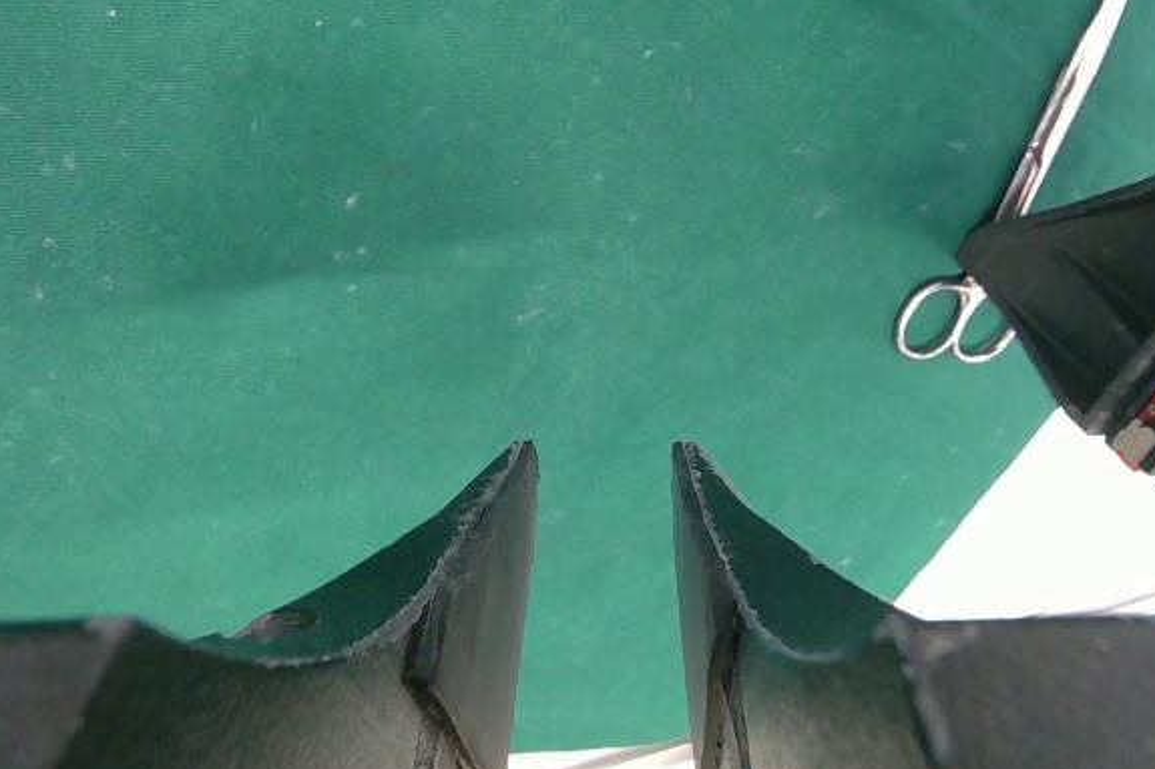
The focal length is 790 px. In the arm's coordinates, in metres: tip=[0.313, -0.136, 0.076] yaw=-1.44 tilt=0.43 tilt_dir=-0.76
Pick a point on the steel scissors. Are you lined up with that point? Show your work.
Steel scissors: pixel (1075, 79)
Where the gripper would land: (530, 290)
Error right in the picture ≈ 0.162 m
Error up in the picture ≈ 0.040 m
Picture right, in the arm's axes = (cos(yaw), sin(yaw)) = (cos(-1.44), sin(-1.44)) = (0.130, -0.991)
Picture up, in the arm's axes = (-sin(yaw), cos(yaw)) = (0.991, 0.130)
Move = error right × picture right + error up × picture up = 0.162 × (0.130, -0.991) + 0.040 × (0.991, 0.130) = (0.061, -0.155) m
Goal = tip + move = (0.313, -0.136) + (0.061, -0.155) = (0.374, -0.291) m
Length of the move = √(0.061² + (-0.155)²) = 0.167 m
Lined up (within 0.02 m)? 0.167 ≥ 0.02, so no
